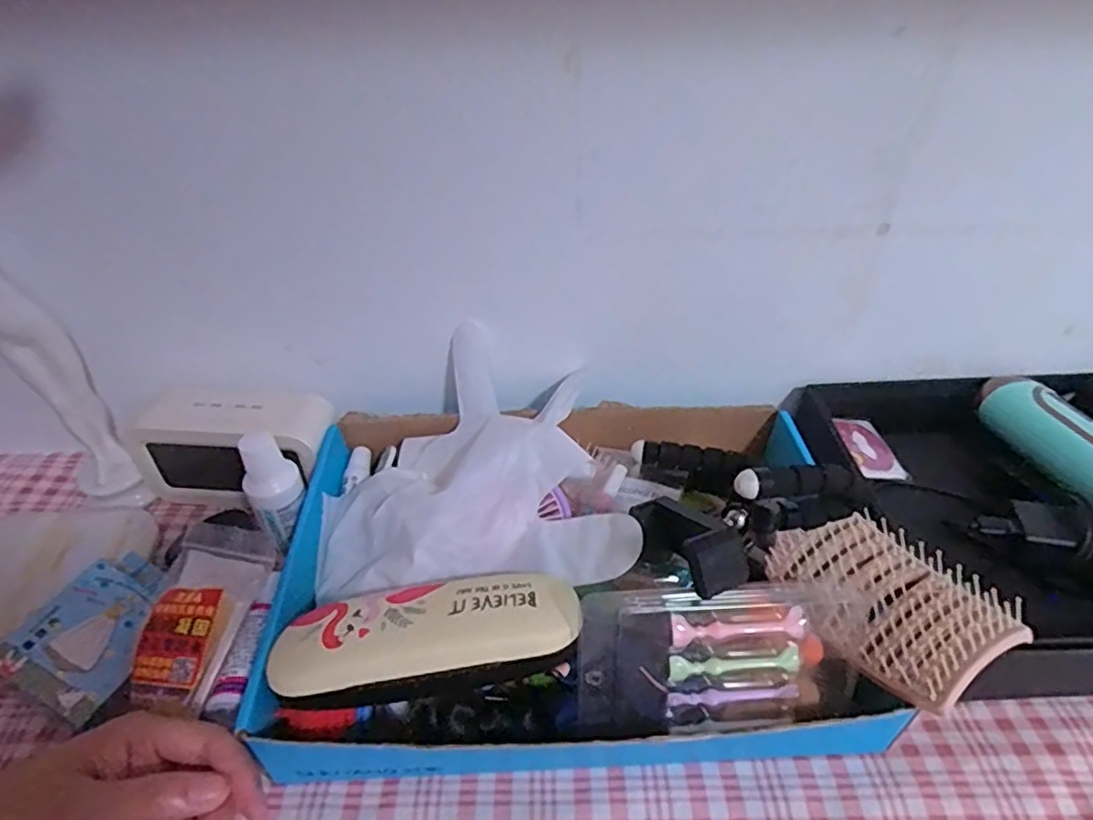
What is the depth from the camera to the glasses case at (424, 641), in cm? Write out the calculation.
Opposite edges: (265, 668), (582, 613)
Physical size across the line of sight ≈ 16.3 cm
Size in the image = sqrt((582 - 265)^2 + (668 - 613)^2) = 322 px
Focal length ≈ 640 px
Distance from the camera = focal length * physical size / size in the image = 640 * 16.3 / 322 = 32.4 cm
